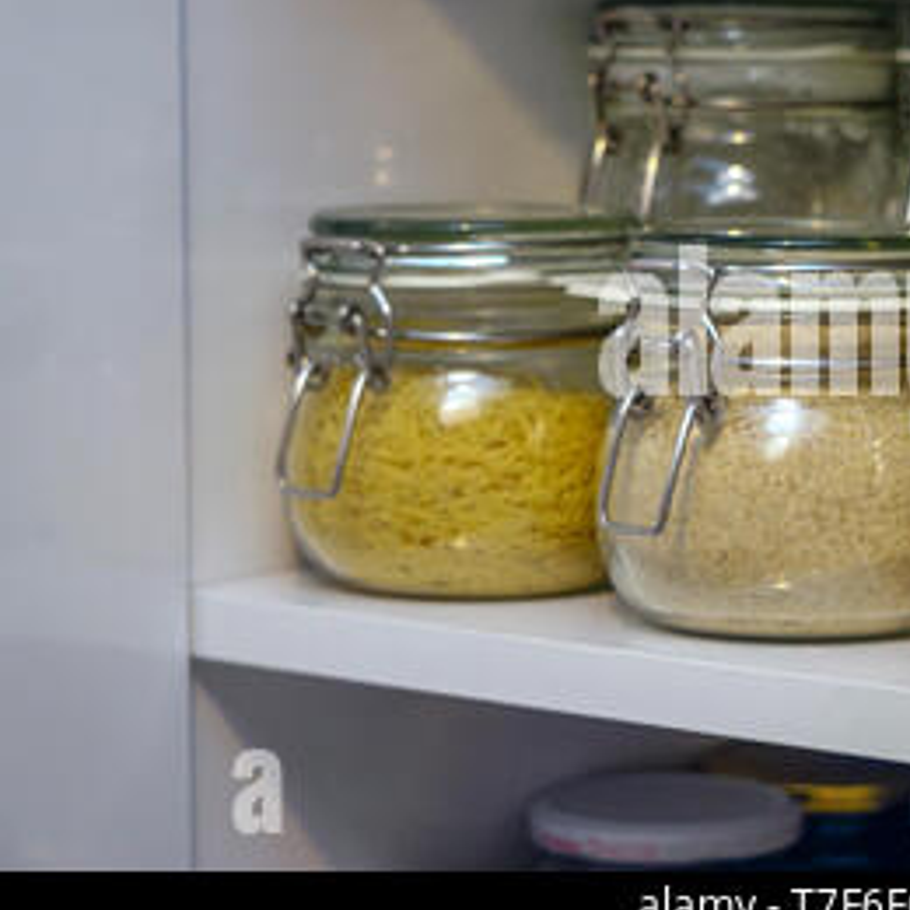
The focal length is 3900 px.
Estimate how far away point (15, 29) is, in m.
1.11
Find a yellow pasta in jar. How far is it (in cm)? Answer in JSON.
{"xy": [453, 484], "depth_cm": 116.1}
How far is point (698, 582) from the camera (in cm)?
110.3
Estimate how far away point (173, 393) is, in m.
1.17
